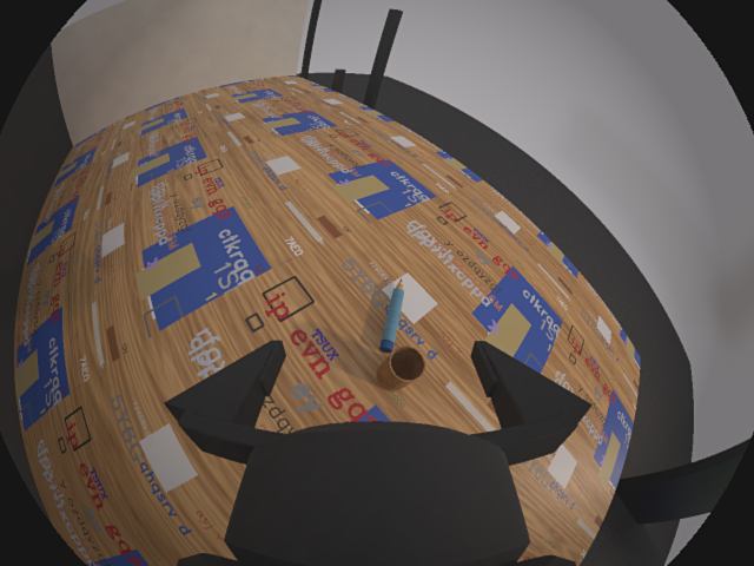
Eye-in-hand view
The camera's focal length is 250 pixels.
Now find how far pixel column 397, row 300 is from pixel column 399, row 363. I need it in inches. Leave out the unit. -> 2.9
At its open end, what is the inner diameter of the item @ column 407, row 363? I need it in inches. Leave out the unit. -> 1.2
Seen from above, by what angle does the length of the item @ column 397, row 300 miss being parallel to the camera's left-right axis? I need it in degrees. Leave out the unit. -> 77
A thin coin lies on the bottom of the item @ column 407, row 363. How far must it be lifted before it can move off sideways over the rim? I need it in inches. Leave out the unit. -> 1.7
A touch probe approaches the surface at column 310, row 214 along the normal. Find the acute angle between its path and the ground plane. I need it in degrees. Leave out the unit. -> 90
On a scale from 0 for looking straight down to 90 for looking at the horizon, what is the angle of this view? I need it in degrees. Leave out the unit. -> 37
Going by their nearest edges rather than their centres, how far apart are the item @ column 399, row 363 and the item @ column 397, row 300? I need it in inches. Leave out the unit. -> 0.3
